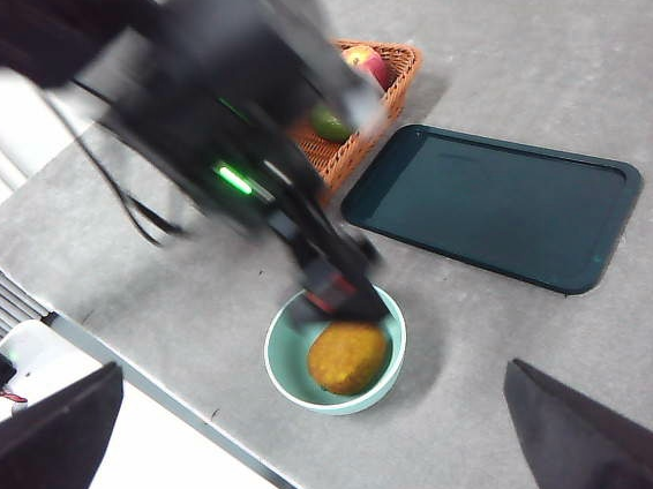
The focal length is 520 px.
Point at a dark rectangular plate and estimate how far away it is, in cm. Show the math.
Pixel: (489, 202)
Opposite edges: (374, 158), (620, 237)
Size in the image = sqrt((620 - 374)^2 + (237 - 158)^2) = 258 px
Physical size ≈ 27.0 cm
Depth = focal length * physical size / size in the image = 520 * 27.0 / 258 = 54.4 cm
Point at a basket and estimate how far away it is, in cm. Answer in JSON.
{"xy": [403, 62], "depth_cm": 64.0}
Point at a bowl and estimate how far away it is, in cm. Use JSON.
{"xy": [283, 370], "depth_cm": 43.6}
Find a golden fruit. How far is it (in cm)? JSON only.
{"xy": [345, 359], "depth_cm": 42.5}
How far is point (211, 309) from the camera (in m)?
0.555
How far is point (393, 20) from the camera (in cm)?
80.5
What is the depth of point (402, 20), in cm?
79.9
